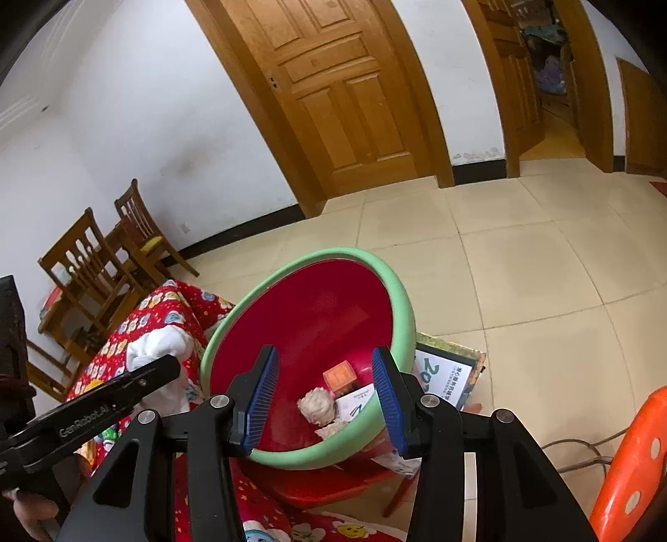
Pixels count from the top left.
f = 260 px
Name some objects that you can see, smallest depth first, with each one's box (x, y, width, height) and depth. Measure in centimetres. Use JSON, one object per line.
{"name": "red plastic stool", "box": [239, 459, 158, 50], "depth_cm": 25.3}
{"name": "red patterned tablecloth", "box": [68, 280, 165, 187], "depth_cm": 39.8}
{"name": "orange box", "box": [323, 361, 36, 38], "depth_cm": 41.0}
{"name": "wooden chair", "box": [115, 178, 84, 99], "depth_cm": 146.8}

